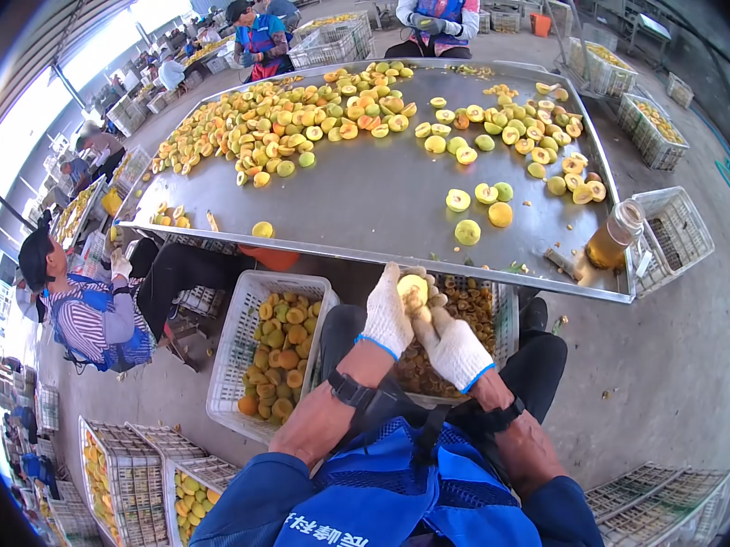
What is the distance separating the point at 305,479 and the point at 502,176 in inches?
32.75

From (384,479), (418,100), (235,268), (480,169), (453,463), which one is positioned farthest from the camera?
(235,268)

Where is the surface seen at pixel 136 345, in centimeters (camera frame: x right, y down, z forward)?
(-89.5, 27.2, 78.8)

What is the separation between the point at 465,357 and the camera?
355 mm

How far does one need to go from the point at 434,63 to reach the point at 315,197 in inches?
37.92

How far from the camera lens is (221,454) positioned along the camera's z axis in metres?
0.95

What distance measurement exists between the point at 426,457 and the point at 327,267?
0.92m

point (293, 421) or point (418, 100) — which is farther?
point (418, 100)

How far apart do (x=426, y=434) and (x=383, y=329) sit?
0.20 m

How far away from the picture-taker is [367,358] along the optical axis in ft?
1.25

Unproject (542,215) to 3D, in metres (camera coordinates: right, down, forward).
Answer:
(0.470, -0.158, 0.630)

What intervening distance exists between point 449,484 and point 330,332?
0.39 meters

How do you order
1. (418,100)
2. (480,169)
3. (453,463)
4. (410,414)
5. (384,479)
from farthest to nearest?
1. (418,100)
2. (480,169)
3. (410,414)
4. (453,463)
5. (384,479)

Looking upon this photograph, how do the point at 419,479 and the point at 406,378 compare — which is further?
the point at 406,378

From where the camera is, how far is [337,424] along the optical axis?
1.187 ft

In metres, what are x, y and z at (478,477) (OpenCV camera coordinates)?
(0.144, 0.268, 0.272)

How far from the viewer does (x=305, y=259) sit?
47.27 inches

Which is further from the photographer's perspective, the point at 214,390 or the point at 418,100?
the point at 418,100

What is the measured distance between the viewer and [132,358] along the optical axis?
0.80 meters

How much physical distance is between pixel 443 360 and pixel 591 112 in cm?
244.1

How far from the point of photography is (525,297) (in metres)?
0.68

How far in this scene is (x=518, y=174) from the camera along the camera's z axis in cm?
69.6

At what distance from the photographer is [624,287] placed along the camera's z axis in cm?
46.9
